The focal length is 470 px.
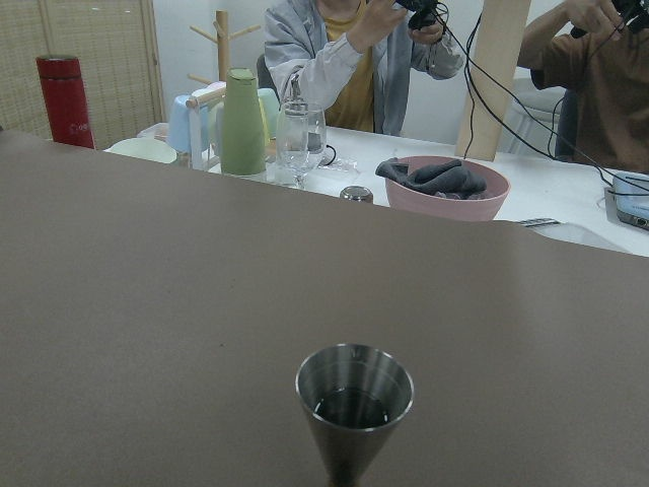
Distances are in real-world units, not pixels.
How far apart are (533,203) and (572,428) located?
0.685 metres

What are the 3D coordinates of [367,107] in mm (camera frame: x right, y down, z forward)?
(119, -386, 1311)

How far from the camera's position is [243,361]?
0.358m

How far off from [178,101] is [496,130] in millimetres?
711

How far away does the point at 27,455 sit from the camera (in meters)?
0.279

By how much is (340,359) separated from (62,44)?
170.1cm

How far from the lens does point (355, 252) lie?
0.511m

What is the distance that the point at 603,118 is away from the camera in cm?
140.9

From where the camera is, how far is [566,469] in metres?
0.292

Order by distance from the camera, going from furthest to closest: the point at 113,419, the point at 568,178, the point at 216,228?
the point at 568,178, the point at 216,228, the point at 113,419

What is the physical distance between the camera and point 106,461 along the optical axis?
27.9cm

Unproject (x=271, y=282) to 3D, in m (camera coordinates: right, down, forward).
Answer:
(-0.051, 0.035, 0.452)

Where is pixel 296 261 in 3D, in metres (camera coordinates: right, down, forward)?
(-0.029, 0.016, 0.487)

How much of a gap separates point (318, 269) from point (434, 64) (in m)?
0.961

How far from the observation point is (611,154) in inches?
56.00

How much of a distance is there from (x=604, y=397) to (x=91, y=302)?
1.372ft

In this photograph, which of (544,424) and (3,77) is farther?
(3,77)

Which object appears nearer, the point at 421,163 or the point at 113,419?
the point at 113,419

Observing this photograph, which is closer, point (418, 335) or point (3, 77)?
point (418, 335)

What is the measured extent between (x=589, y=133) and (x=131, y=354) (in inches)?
59.67

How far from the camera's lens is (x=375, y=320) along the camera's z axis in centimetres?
41.1

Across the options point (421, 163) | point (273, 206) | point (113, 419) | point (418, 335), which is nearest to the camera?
point (113, 419)

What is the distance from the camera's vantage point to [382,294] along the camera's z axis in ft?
1.462
